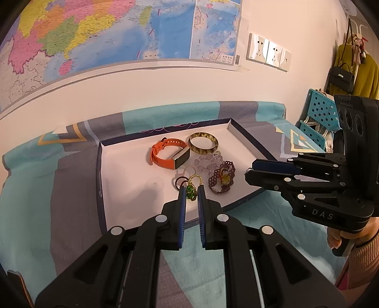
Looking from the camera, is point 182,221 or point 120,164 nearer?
point 182,221

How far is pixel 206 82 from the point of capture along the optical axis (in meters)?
0.342

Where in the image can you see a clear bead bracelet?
[208, 161]

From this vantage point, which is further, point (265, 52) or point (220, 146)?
point (265, 52)

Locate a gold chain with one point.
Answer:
(191, 190)

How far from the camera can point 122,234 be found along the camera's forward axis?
0.064m

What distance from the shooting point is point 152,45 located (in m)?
0.233

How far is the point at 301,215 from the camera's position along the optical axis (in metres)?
0.086

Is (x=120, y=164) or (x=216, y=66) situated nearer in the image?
(x=120, y=164)

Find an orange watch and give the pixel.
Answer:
(169, 155)

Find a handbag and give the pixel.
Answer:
(343, 75)

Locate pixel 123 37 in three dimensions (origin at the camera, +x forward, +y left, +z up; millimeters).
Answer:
(195, 131, 227)

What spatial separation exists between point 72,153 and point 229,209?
0.321 metres

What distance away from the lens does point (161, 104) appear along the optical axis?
0.330 m

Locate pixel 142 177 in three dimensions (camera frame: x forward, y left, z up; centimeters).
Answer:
(22.2, 7.7, -3.9)

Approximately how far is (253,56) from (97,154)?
0.468 metres

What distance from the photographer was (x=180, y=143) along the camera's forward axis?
0.275 m

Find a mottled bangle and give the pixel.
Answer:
(203,145)

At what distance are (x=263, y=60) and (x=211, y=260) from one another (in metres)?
0.522

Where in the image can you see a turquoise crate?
(317, 118)

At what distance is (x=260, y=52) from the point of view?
32.8 centimetres

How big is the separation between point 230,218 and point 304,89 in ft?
2.761

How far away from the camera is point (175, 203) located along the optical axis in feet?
0.318
